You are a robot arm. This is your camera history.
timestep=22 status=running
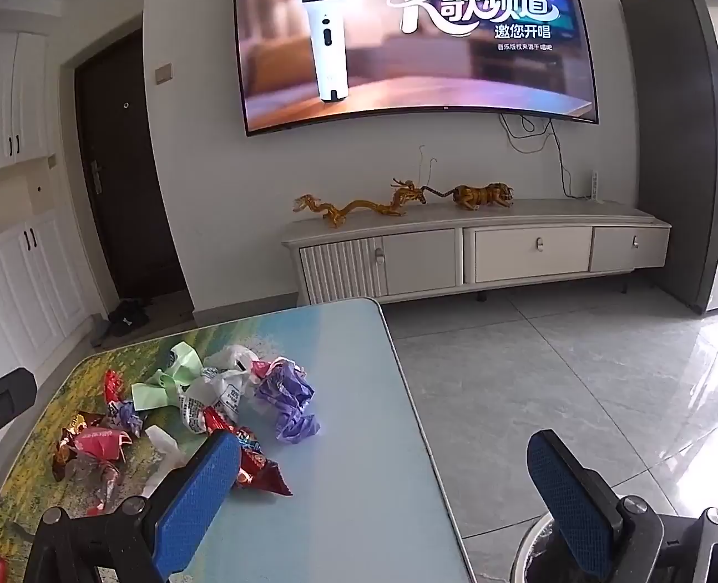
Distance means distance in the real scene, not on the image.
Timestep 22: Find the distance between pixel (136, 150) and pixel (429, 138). 1.84 m
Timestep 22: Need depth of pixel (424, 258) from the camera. 1.21 m
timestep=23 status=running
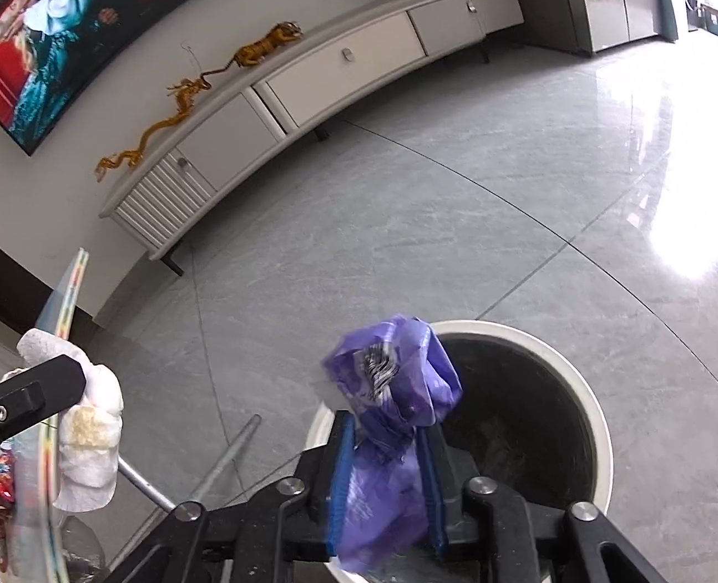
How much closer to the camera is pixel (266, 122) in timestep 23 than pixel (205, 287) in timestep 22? 0.54 m
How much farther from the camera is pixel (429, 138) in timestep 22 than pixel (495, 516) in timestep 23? 1.24 m
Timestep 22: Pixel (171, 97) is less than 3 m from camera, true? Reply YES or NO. YES
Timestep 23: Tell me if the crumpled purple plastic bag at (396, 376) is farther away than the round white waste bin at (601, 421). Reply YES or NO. NO
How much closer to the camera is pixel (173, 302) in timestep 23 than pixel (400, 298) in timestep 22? 0.20 m
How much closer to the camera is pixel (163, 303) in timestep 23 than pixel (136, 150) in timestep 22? 0.64 m
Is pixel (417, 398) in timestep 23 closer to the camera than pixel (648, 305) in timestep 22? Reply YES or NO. YES
